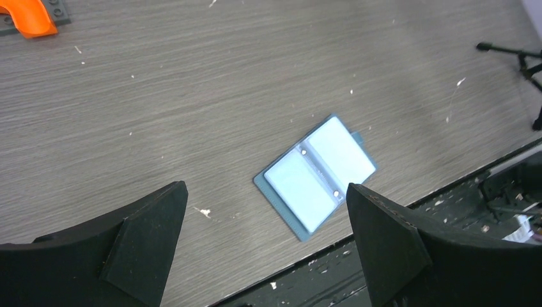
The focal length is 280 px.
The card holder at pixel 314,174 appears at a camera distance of 36.6 centimetres.
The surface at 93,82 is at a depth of 32.3 centimetres.
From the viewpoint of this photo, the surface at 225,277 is 32.0 centimetres away.
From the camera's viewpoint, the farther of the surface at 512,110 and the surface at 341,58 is the surface at 512,110.
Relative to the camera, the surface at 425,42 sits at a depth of 49.1 centimetres.
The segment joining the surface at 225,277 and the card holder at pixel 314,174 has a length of 16.7 centimetres.
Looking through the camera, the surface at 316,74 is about 41.2 centimetres away.
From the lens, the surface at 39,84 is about 30.7 centimetres away.
